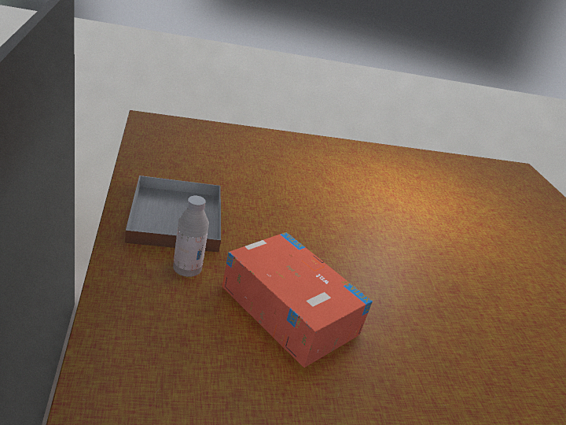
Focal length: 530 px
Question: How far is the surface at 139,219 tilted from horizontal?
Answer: 0 degrees

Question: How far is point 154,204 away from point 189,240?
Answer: 25.3 centimeters

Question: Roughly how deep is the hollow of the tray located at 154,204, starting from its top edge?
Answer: 2.7 centimeters

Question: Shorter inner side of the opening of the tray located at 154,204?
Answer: 17.6 centimeters

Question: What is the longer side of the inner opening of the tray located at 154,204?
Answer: 20.8 centimeters

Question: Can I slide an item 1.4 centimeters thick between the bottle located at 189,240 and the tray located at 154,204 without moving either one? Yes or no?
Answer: yes

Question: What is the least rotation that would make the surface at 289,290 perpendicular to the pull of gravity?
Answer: 0 degrees

